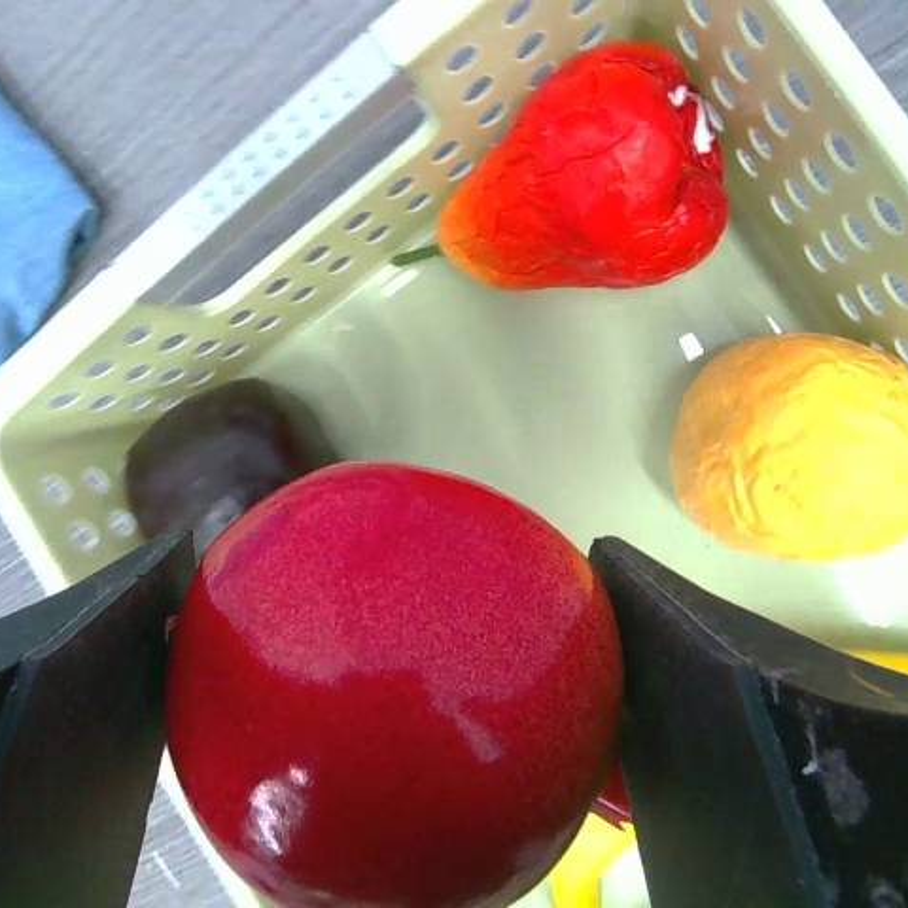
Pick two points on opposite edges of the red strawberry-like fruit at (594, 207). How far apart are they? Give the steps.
Real size ≈ 5.3 cm
Opposite edges: (507, 135), (676, 275)
Apparent size = sqrt((676 - 507)^2 + (275 - 135)^2) = 219 px
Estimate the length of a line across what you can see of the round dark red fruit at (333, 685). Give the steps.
Real size ≈ 6.7 cm
Opposite edges: (169, 685), (621, 685)
Apparent size = 621 - 169 = 452 px
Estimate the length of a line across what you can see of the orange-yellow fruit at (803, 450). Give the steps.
Real size ≈ 5.1 cm
Opposite edges: (799, 560), (808, 334)
Apparent size = sqrt((808 - 799)^2 + (560 - 334)^2) = 226 px
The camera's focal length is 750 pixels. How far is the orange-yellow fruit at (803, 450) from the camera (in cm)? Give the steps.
Distance = focal length * real size / apparent size = 750 * 5.1 / 226 = 16.9 cm
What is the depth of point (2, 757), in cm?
7.9
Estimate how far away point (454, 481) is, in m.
0.119
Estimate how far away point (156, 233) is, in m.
0.171
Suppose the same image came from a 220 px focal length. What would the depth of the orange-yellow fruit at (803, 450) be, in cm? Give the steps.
Distance = focal length * real size / apparent size = 220 * 5.1 / 226 = 5.0 cm
